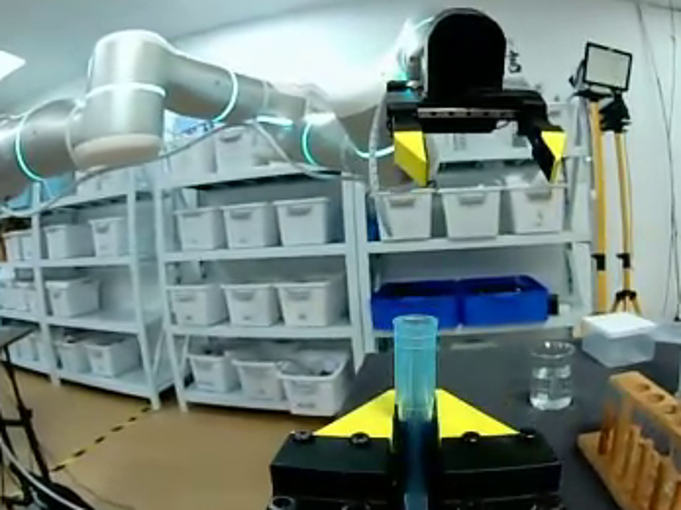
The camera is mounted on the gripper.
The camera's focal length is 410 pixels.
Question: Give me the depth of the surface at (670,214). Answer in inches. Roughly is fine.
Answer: Looks like 80 in.

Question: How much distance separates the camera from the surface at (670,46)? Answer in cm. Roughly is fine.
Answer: 195 cm.

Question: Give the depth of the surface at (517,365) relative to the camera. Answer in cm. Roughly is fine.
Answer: Its depth is about 67 cm.

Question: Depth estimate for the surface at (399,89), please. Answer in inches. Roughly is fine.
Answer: The depth is 15 in.

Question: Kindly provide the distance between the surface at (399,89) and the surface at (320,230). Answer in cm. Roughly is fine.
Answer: Straight line: 173 cm.

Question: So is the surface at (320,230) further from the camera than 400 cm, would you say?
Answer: no

